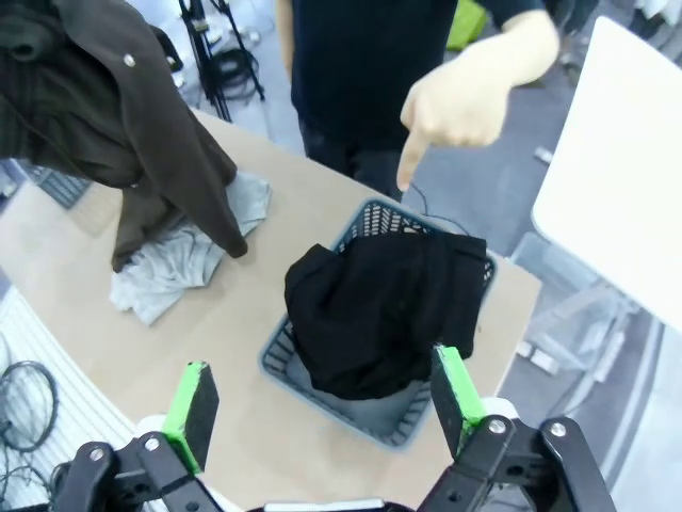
**How far would I have to move to get from the surface at (361, 163) to the surface at (359, 74) in a straight line (centimeters)?**
26.8

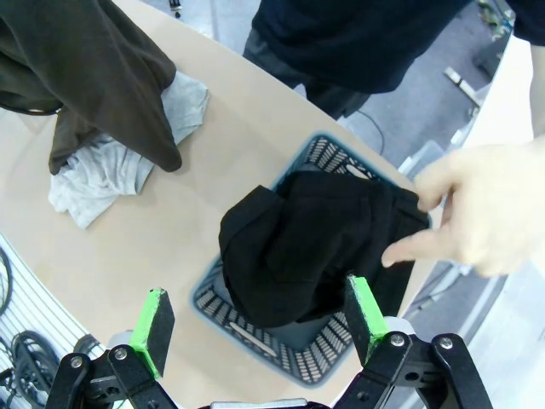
**How far would I have to move to get from the surface at (410, 177) to the surface at (31, 165) in a straight line (centimeters)?**
141.5

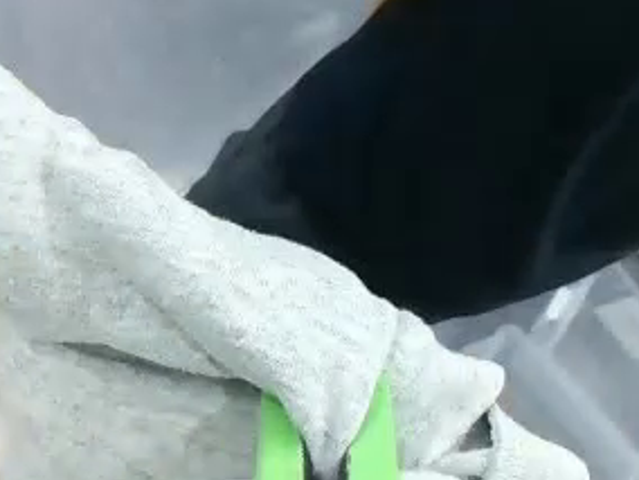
**How far would I have to move to get from the surface at (613, 363) to the surface at (145, 280) in a straight line (centimeters)?**
204.1

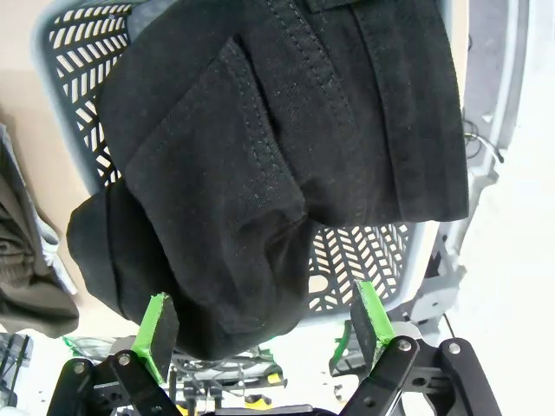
**How far would I have to move to get from the surface at (400, 349) to the surface at (201, 185) in a straight line (centimeters)?**
10.2

